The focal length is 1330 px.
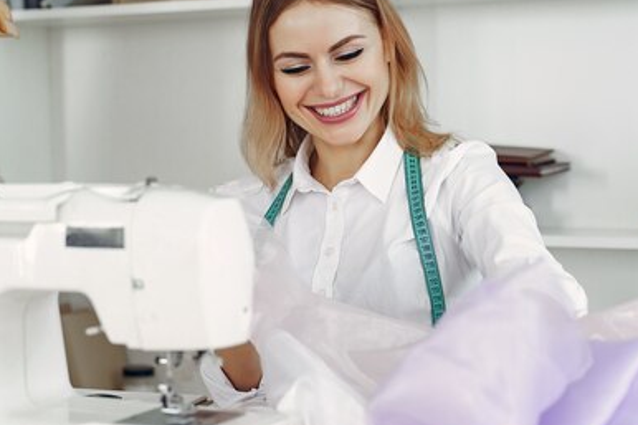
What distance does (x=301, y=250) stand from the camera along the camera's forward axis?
2.35 meters

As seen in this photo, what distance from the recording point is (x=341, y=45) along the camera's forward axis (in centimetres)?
221

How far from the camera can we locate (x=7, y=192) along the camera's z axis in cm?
149

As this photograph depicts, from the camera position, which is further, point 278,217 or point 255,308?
point 278,217

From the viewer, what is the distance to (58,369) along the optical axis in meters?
1.56

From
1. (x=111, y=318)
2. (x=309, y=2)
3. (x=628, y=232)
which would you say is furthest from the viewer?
(x=628, y=232)

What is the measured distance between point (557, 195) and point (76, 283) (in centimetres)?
197

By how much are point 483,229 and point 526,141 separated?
1.20 m

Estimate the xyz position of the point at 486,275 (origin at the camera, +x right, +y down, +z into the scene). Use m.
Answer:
(0.25, 0.09, 2.02)

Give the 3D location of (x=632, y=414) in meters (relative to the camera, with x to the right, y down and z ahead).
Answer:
(0.29, 0.18, 1.24)

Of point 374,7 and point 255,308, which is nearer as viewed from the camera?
point 255,308

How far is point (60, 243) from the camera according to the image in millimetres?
1411

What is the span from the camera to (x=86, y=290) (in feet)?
4.61

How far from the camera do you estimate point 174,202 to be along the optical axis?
1.37 meters

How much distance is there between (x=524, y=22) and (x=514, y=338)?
2092 millimetres

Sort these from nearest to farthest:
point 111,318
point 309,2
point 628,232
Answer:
point 111,318 < point 309,2 < point 628,232

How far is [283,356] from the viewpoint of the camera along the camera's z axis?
1.51m

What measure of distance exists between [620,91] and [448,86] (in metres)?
0.41

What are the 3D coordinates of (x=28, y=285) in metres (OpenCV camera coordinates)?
(-0.31, 0.08, 1.43)

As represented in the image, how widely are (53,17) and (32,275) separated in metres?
2.12

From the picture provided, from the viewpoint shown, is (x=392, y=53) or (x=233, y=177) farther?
(x=233, y=177)

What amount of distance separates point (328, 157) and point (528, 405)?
1.20 m

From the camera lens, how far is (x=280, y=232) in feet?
7.70
